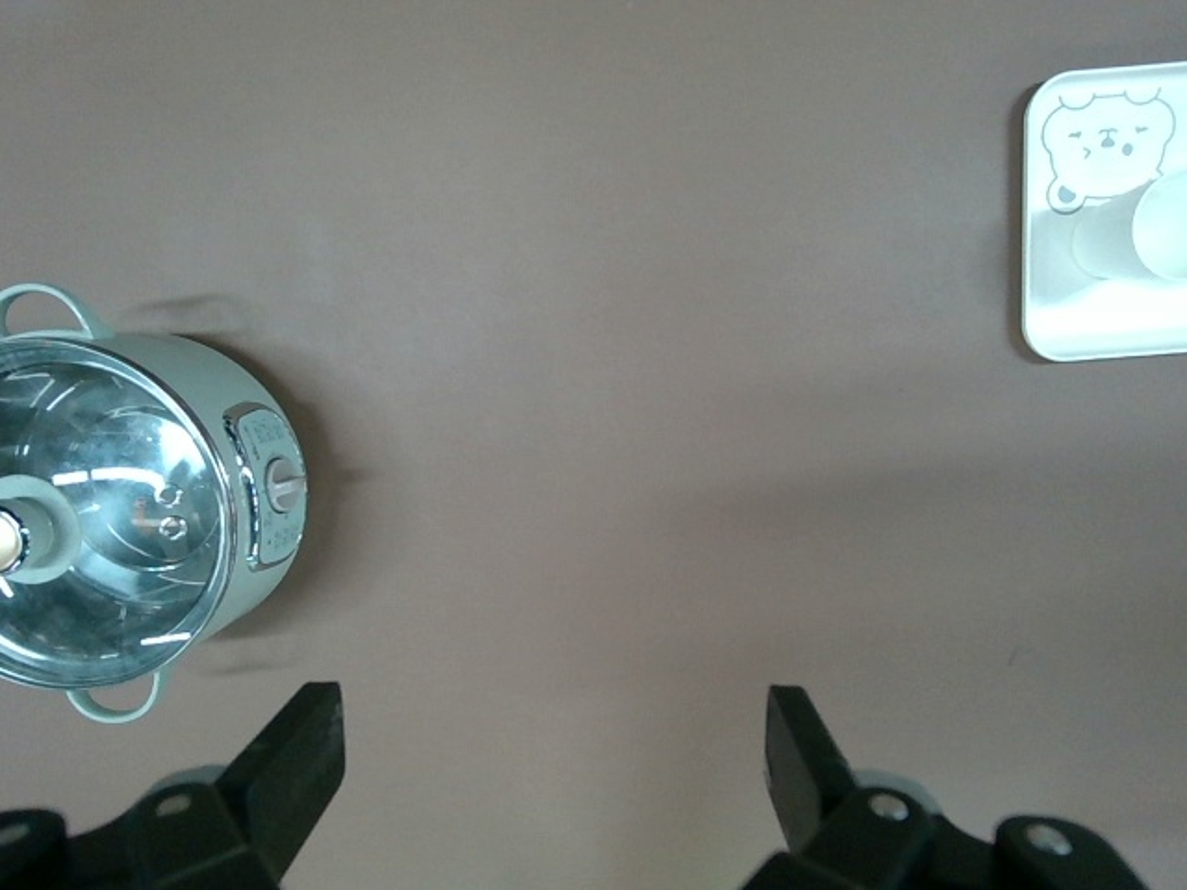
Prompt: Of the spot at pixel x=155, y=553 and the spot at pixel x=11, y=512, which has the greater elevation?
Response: the spot at pixel x=11, y=512

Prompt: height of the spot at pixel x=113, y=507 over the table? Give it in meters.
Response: about 0.063m

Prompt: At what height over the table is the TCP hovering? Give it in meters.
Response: about 0.444m

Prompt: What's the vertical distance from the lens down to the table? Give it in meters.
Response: about 0.598m

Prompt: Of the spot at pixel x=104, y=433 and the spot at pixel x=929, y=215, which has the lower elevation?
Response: the spot at pixel x=929, y=215

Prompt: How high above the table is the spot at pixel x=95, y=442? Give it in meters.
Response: about 0.063m

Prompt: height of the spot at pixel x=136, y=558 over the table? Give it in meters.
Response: about 0.060m

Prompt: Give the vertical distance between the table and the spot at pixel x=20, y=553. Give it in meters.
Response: about 0.191m

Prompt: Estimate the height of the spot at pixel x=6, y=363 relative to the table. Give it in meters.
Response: about 0.125m

